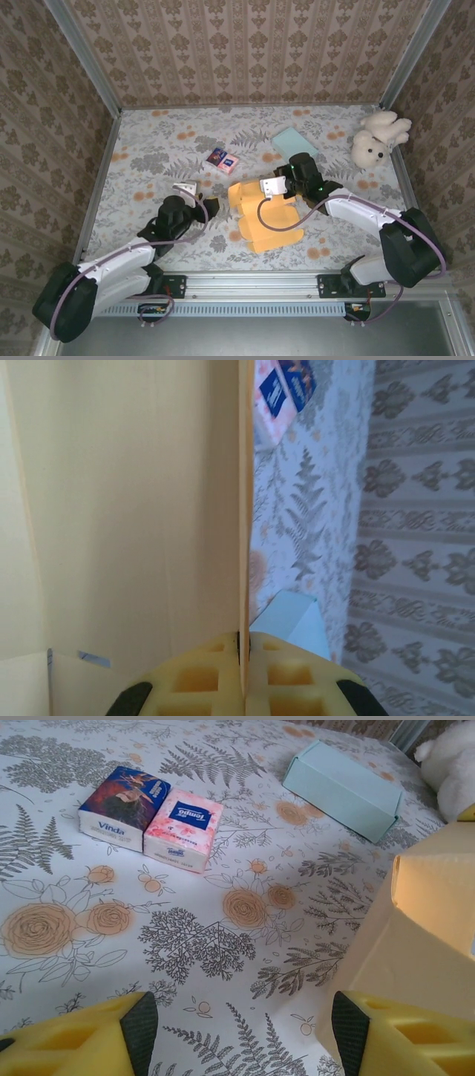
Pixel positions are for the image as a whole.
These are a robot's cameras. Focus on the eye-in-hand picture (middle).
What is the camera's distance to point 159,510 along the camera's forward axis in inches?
5.28

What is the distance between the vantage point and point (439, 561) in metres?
0.434

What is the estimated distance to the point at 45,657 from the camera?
160mm

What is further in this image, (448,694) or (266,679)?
(448,694)

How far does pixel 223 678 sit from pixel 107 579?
0.346ft

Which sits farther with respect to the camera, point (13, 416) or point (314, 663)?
point (13, 416)

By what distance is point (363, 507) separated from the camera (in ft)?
1.694

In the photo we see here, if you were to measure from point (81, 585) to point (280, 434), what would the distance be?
0.621 ft

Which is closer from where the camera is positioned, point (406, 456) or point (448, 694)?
point (448, 694)

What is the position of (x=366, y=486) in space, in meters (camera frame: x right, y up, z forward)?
(0.227, 0.092, 0.518)

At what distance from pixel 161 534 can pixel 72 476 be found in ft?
0.178

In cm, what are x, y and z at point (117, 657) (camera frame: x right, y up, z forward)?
(-6.6, -6.4, 15.4)

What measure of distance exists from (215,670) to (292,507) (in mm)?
270

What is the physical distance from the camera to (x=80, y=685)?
0.164 metres

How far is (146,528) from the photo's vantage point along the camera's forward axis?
0.137 m

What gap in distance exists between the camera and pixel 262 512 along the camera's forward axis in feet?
0.927

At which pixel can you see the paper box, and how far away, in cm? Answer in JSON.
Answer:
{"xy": [127, 501], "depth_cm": 13.7}

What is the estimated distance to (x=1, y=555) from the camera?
0.142 meters
